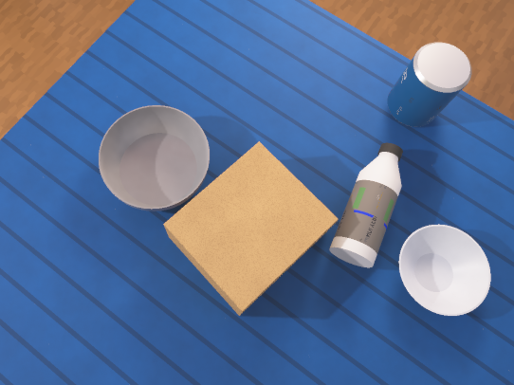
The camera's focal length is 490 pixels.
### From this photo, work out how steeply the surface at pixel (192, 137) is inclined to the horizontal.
Approx. 64 degrees.

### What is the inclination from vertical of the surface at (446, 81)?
Approx. 90 degrees.

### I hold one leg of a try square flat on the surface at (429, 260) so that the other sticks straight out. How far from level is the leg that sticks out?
Approx. 90 degrees.

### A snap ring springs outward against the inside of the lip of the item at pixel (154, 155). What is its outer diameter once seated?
Approx. 0.14 meters.

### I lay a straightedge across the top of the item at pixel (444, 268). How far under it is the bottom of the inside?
Approx. 0.03 meters.

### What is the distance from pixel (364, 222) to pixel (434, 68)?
Approx. 0.21 meters.

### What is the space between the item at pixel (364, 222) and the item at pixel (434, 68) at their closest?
Approx. 0.06 meters.

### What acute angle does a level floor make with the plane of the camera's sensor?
Approx. 18 degrees.

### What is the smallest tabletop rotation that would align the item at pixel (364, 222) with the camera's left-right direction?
Approx. 66 degrees.

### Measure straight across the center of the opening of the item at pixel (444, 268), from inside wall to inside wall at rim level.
Approx. 0.11 meters.

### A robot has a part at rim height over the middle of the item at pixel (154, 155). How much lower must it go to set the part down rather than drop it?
Approx. 0.05 meters.

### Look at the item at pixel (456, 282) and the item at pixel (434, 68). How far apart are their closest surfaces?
Approx. 0.15 meters.

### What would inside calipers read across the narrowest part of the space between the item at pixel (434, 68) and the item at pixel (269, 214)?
Approx. 0.20 meters.

